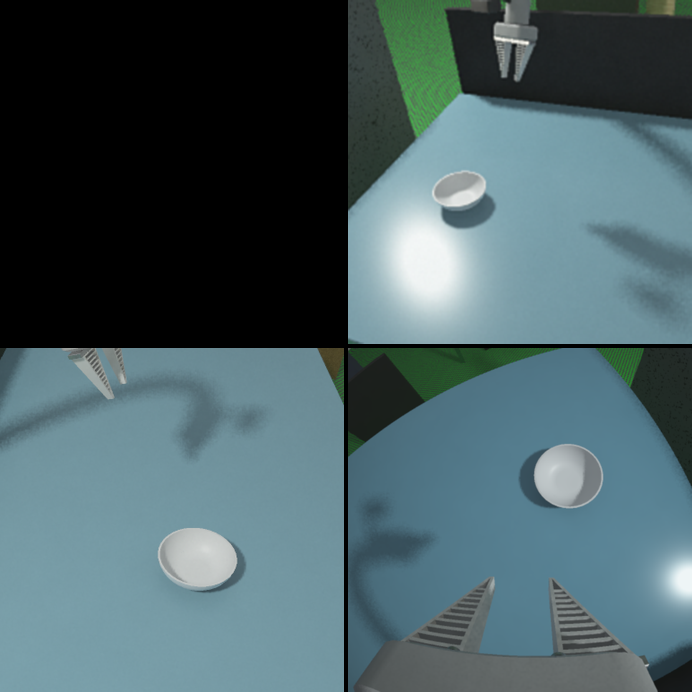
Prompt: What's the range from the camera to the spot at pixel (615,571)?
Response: 14.9 inches.

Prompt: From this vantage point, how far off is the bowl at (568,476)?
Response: 16.5 inches.

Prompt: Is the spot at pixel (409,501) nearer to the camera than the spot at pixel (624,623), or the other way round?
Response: The spot at pixel (624,623).

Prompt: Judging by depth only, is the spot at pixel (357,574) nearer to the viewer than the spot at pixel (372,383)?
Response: Yes.

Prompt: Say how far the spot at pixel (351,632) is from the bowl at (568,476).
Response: 29.2 inches.

